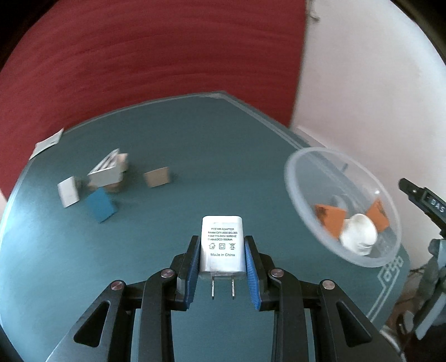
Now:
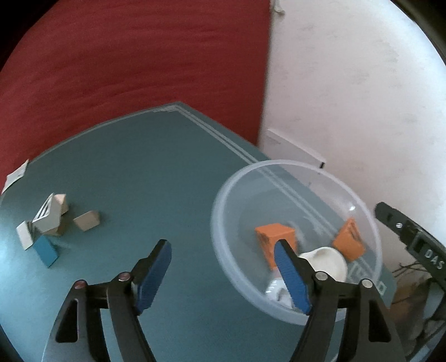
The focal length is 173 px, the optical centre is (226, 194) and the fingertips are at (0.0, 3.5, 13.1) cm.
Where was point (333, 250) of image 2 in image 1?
[367, 218]
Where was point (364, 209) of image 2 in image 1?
[386, 194]
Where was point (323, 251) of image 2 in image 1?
[362, 215]
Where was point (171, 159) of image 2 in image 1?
[228, 137]
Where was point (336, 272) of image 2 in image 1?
[369, 237]
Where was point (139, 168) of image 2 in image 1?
[200, 140]
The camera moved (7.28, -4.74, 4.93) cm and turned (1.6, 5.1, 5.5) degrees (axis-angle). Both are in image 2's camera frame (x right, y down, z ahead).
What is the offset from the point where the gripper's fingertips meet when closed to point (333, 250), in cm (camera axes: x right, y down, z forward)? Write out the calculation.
Match in image 1: (367, 218)
Lens distortion: too large to triangulate
Depth ≈ 14.8 cm
Right of the camera ≈ 11.2 cm
Down from the camera ≈ 5.9 cm
Offset = (right, down, depth) - fingertips = (11.2, 5.9, 14.8) - (0.0, 3.5, 13.1) = (11.2, 2.4, 1.7) cm
Would closing now pinch that exact spot? no
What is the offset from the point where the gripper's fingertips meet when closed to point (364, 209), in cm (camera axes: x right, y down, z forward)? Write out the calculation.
Match in image 1: (386, 194)
Lens distortion: too large to triangulate
Depth ≈ 19.3 cm
Right of the camera ≈ 20.4 cm
Down from the camera ≈ 2.3 cm
Offset = (right, down, depth) - fingertips = (20.4, 2.3, 19.3) - (0.0, 3.5, 13.1) = (20.4, -1.2, 6.2) cm
Would closing now pinch that exact spot? no
